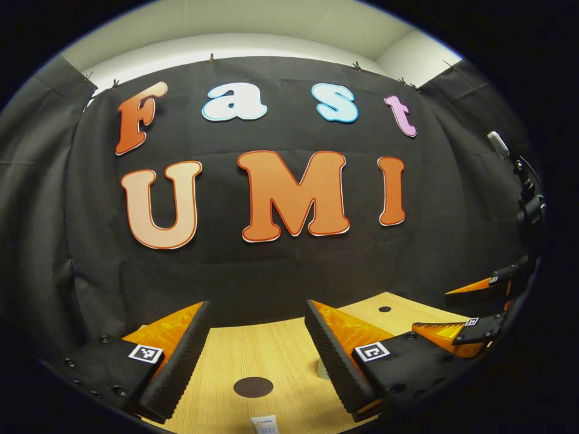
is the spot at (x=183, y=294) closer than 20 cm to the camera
nope
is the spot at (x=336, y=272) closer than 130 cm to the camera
yep
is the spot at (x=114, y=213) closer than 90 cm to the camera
yep
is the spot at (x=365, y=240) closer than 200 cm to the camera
yep
